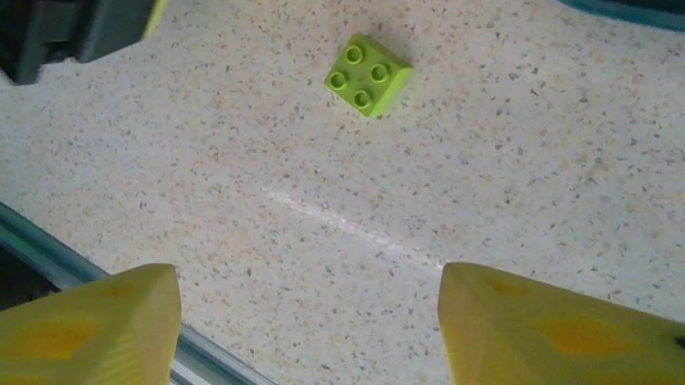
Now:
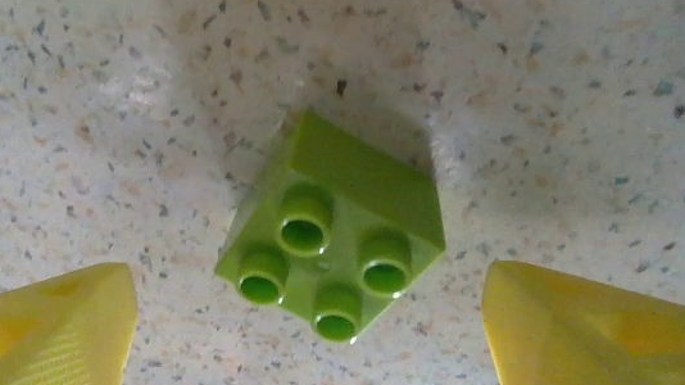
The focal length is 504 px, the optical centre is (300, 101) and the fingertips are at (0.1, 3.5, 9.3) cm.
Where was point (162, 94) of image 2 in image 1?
[319, 29]
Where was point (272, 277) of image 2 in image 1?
[341, 74]
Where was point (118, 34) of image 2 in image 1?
[309, 6]
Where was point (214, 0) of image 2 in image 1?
out of view
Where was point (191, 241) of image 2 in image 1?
[317, 98]
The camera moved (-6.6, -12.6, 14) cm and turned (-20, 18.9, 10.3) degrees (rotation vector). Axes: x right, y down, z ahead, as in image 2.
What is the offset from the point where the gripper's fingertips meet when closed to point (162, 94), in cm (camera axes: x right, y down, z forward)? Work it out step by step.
In image 1: (319, 29)
Lens distortion: small
Corrected for the turn = (319, 29) rotated by (20, -18.9, -10.3) degrees = (105, -164)
Parallax in y = -164 - 94 = -258 px
Pixels from centre = -164 - 101 = -265 px
Depth = (focal length · move down - pixels from centre · move ahead) / parallax = (504 · (-12.6) - (-265) · 14) / (-258) = (-6350.4 - (-3710)) / (-258) = -2640.4 / (-258) = 10.2 cm
Right of the camera = (x - centre x) · depth / focal length = (162 - 300) · 10.2 / 504 = -2.8 cm
Down from the camera = (y - centre y) · depth / focal length = (94 - 101) · 10.2 / 504 = -0.1 cm
From the fingertips = (right, down, depth) - fingertips = (-2.8, -0.1, 10.2) - (0.1, 3.5, 9.3) = (-2.9, -3.6, 0.9) cm
Between the fingers? no
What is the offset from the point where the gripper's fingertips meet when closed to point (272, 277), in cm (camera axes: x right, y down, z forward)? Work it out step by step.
In image 1: (341, 74)
Lens distortion: small
Corrected for the turn = (341, 74) rotated by (20, -18.9, -10.3) degrees = (143, -110)
Parallax in y = -110 - 277 = -387 px
Pixels from centre = -110 - 101 = -211 px
Depth = (focal length · move down - pixels from centre · move ahead) / parallax = (504 · (-12.6) - (-211) · 14) / (-387) = (-6350.4 - (-2954)) / (-387) = -3396.4 / (-387) = 8.8 cm
Right of the camera = (x - centre x) · depth / focal length = (272 - 300) · 8.8 / 504 = -0.5 cm
Down from the camera = (y - centre y) · depth / focal length = (277 - 101) · 8.8 / 504 = 3.1 cm
From the fingertips = (right, down, depth) - fingertips = (-0.5, 3.1, 8.8) - (0.1, 3.5, 9.3) = (-0.6, -0.4, -0.5) cm
Between the fingers? yes
